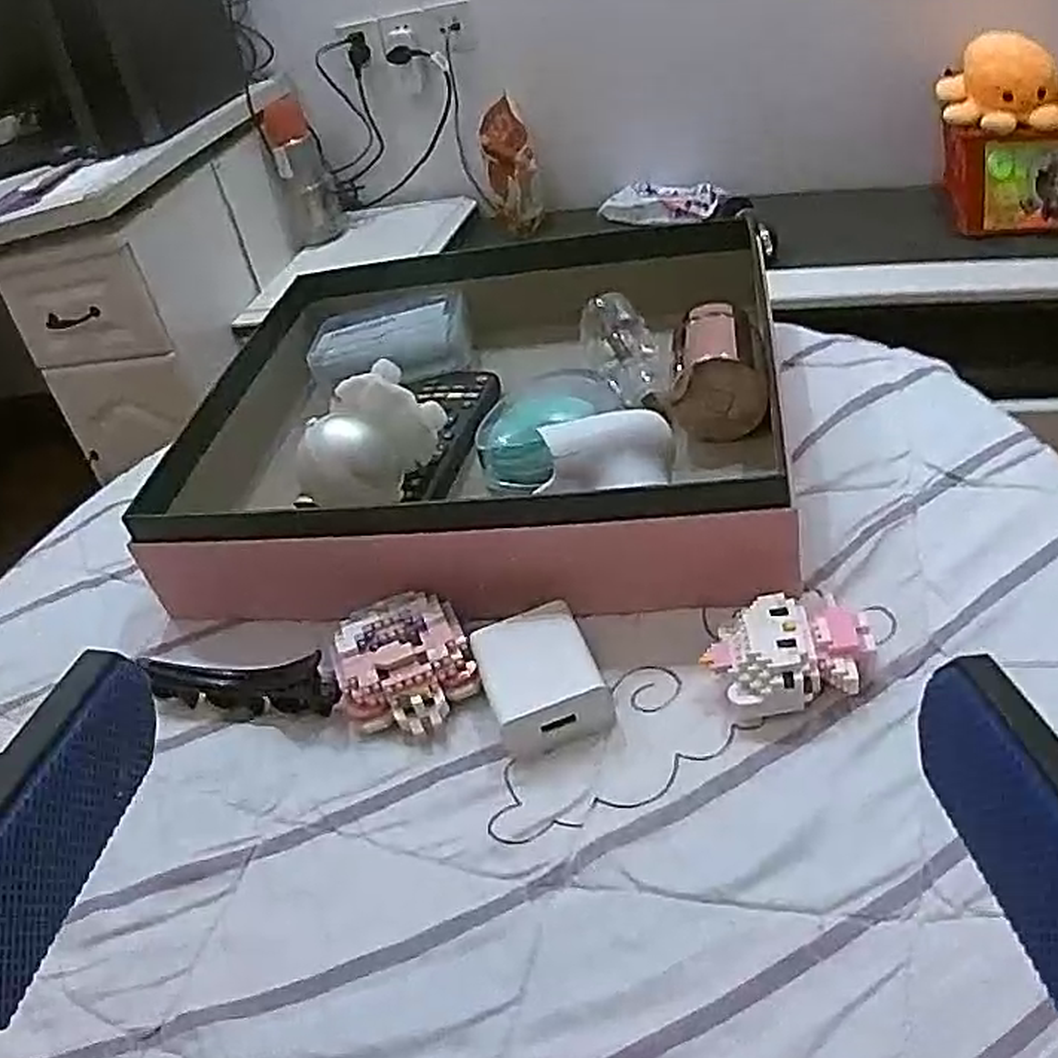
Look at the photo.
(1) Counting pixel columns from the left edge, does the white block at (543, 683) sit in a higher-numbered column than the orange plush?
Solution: No.
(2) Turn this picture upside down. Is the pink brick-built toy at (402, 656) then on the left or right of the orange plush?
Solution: Right.
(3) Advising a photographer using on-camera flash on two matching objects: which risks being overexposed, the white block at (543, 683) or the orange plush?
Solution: The white block.
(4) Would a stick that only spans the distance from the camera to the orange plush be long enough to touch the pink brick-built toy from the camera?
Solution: Yes.
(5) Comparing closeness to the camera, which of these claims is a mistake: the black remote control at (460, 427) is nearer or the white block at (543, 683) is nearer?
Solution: The black remote control is nearer.
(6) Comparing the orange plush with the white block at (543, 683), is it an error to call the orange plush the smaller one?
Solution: Yes.
